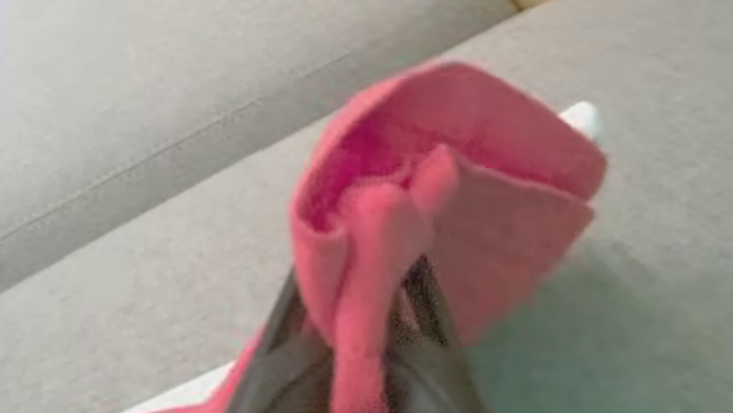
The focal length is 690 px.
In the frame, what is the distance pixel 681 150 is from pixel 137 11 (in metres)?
0.52

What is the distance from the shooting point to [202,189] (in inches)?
12.88

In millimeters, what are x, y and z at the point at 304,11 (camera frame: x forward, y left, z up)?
(509, 47, 144)

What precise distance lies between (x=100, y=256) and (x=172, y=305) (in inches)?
3.03

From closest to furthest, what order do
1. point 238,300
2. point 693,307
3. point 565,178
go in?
1. point 565,178
2. point 693,307
3. point 238,300

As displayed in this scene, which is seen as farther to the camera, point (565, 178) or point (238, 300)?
point (238, 300)

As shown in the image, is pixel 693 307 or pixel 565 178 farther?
pixel 693 307

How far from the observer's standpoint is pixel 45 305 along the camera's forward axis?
0.953ft

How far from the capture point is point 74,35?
0.62 meters

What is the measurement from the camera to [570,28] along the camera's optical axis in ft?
1.04

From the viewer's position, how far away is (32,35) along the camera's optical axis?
68.4 cm

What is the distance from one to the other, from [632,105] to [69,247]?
38.2 cm

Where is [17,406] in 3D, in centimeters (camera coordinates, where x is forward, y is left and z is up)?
(23.9, 12.2, -7.0)

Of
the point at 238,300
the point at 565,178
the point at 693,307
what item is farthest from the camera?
the point at 238,300

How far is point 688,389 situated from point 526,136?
0.07 m

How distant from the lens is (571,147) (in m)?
0.14

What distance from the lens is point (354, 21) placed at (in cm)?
49.2

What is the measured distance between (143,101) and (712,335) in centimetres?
42.1

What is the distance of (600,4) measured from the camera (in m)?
0.33

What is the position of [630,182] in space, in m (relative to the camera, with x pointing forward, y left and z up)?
(0.216, -0.082, 0.007)

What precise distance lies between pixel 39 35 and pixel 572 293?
64.0cm

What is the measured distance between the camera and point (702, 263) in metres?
0.18
